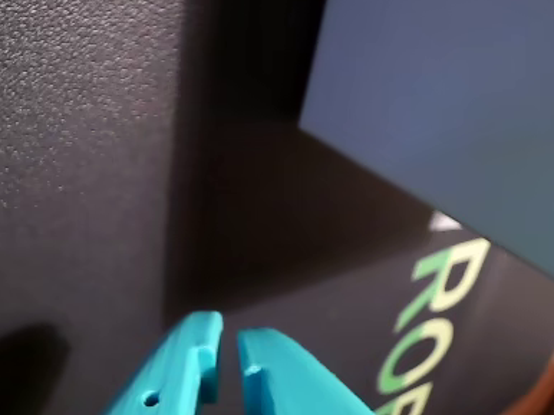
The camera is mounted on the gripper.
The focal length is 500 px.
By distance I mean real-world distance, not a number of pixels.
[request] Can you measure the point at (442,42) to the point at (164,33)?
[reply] Just about 6 centimetres.
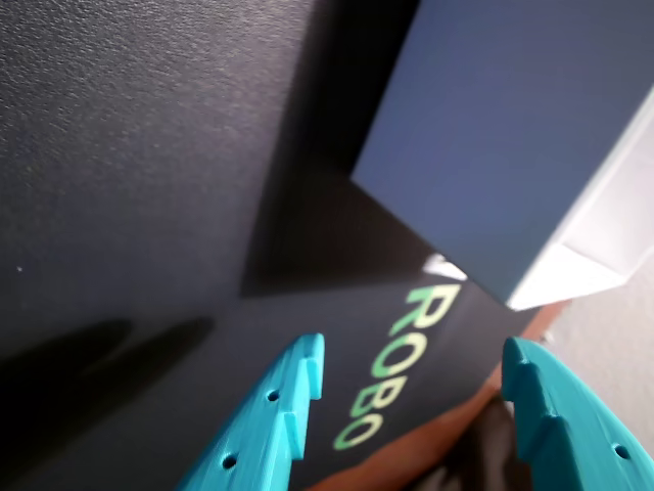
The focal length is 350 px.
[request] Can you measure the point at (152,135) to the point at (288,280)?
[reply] Just about 7 centimetres.
